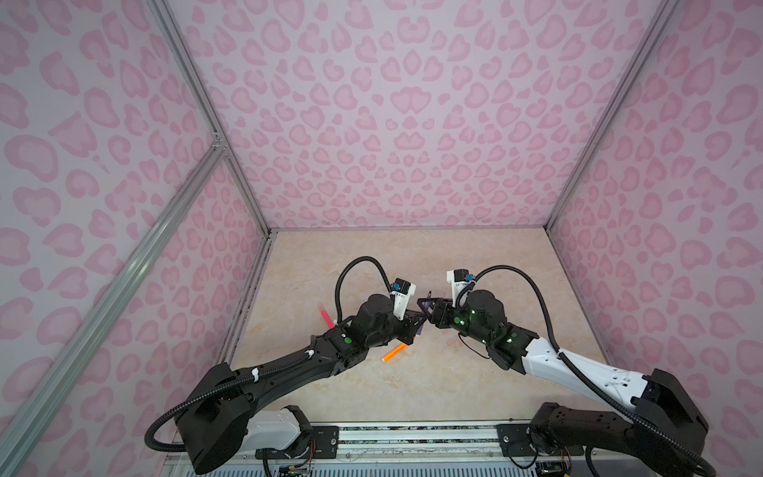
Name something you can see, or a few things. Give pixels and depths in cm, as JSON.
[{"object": "aluminium base rail", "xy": [357, 442], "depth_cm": 76.2}]
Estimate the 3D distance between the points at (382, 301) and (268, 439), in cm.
33.4
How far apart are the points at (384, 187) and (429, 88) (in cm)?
36.6
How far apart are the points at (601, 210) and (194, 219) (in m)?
1.27
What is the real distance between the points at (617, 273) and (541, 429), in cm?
55.9
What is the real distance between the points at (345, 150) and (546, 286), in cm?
84.6
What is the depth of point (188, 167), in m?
0.83
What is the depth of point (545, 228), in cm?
124.7
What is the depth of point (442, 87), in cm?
86.5
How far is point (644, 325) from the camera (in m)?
0.82
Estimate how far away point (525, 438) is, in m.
0.75
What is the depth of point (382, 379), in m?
0.85
